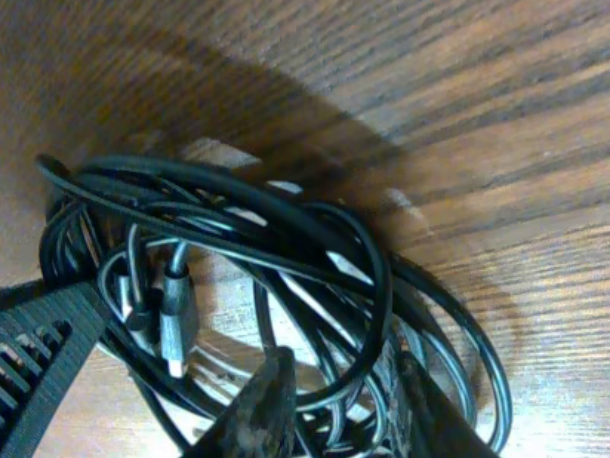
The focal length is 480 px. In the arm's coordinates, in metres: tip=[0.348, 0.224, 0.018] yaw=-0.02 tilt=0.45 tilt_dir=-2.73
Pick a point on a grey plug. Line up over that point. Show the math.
Grey plug: pixel (178, 307)
Spot straight below the gripper: (362, 340)
Gap right in the picture ≈ -0.062 m
Gap up in the picture ≈ -0.025 m, ignoring height (the point only appears above the landing spot because of the viewpoint)
Picture right, in the arm's axes = (cos(yaw), sin(yaw)) = (cos(-0.02), sin(-0.02)) = (1.000, -0.020)
Picture up, in the arm's axes = (-sin(yaw), cos(yaw)) = (0.020, 1.000)
Move = gap right * picture right + gap up * picture up = -0.062 * (1.000, -0.020) + (-0.025) * (0.020, 1.000) = (-0.062, -0.024) m
Goal = tip + move = (0.348, 0.224) + (-0.062, -0.024) = (0.286, 0.200) m
Distance to move = sqrt((-0.062)^2 + (-0.024)^2) = 0.066 m
Lined up already (within 0.02 m)? 0.066 >= 0.02, so no
